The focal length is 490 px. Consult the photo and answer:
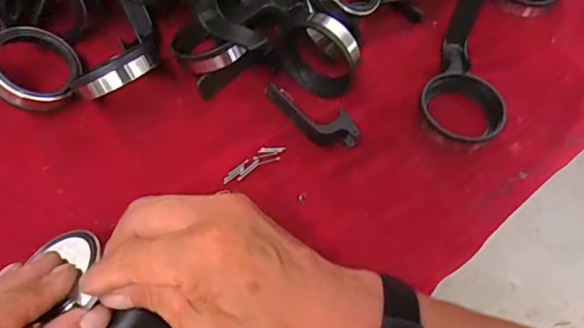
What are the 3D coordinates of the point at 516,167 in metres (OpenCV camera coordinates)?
(0.189, 0.003, 0.418)

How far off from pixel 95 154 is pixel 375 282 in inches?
9.93

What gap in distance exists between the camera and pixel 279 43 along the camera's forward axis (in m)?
0.431

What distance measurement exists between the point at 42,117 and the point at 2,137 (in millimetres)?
34

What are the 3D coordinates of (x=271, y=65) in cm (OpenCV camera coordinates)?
(-1.8, -8.8, 43.6)

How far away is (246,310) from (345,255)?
15.3 cm

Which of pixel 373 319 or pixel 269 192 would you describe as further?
pixel 269 192

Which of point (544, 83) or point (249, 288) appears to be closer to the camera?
point (249, 288)

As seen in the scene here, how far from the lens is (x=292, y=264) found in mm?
256

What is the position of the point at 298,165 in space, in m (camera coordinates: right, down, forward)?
(0.005, 0.001, 0.404)

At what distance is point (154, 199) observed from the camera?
0.265 metres

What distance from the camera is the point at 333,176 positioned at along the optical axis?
0.403 metres

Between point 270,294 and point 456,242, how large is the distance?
0.693 feet

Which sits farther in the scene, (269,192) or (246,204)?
(269,192)

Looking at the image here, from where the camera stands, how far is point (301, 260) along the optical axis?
0.262m

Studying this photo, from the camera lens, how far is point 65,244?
33.2 cm

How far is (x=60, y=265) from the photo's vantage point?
0.295 metres

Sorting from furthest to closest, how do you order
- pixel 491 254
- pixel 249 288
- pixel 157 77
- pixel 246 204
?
1. pixel 491 254
2. pixel 157 77
3. pixel 246 204
4. pixel 249 288

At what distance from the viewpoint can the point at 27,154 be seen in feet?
1.271

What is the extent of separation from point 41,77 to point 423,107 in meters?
0.336

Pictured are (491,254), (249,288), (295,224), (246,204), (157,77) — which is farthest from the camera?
(491,254)

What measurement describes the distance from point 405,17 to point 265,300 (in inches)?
14.10

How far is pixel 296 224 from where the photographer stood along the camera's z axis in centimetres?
37.9
